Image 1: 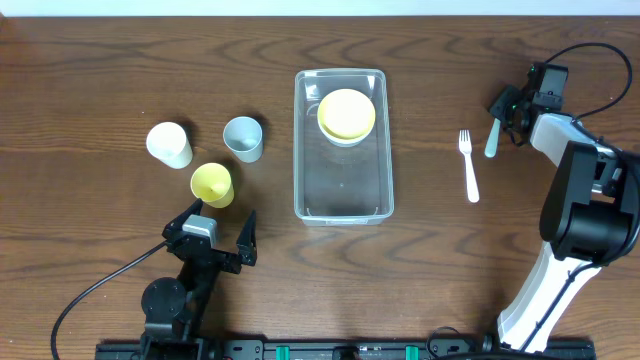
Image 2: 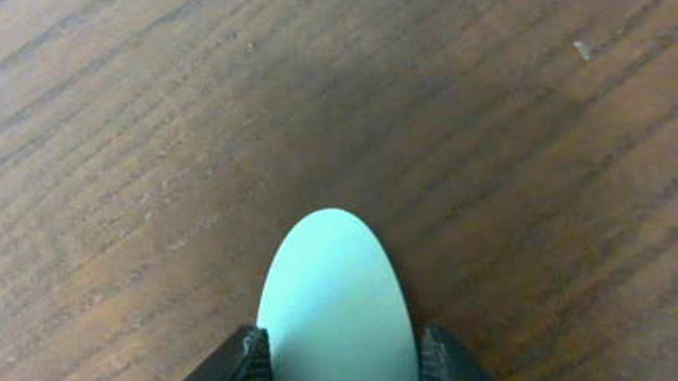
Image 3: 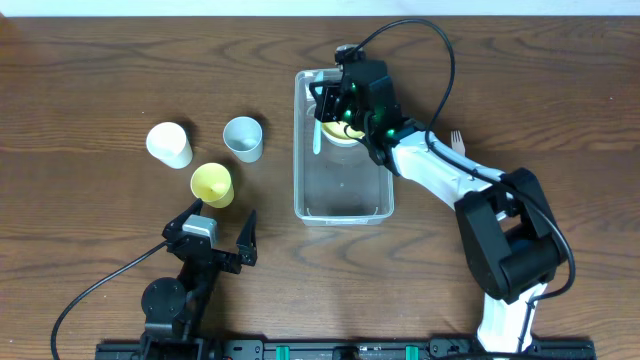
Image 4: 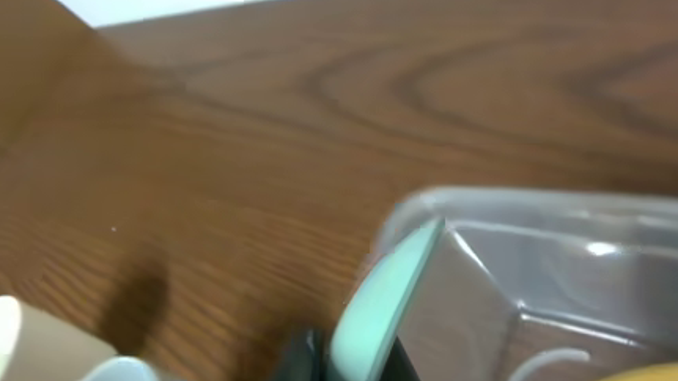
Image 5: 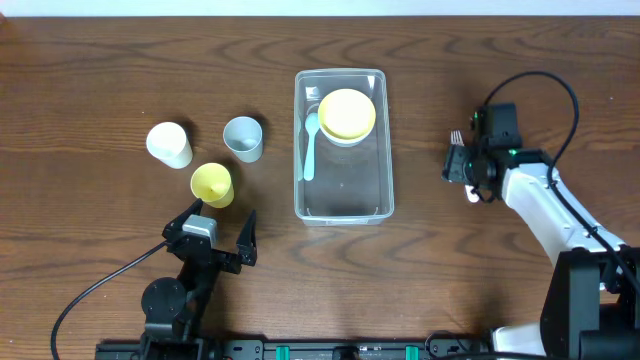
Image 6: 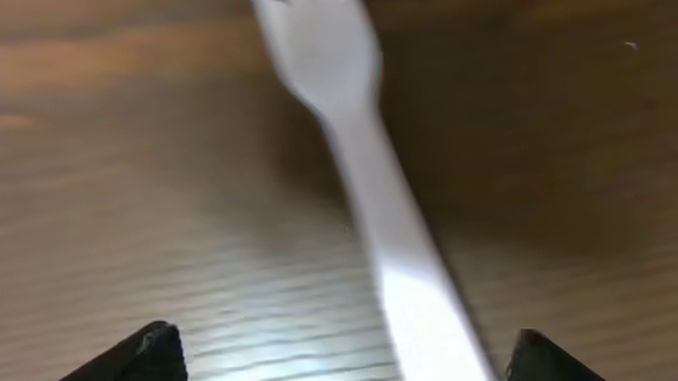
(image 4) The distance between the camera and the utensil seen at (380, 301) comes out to 3.3 inches.
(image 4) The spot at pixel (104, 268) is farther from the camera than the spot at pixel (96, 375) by 7.5 inches.
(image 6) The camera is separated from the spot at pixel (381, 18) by 5.4 inches.
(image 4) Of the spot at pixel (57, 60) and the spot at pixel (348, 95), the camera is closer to the spot at pixel (348, 95).
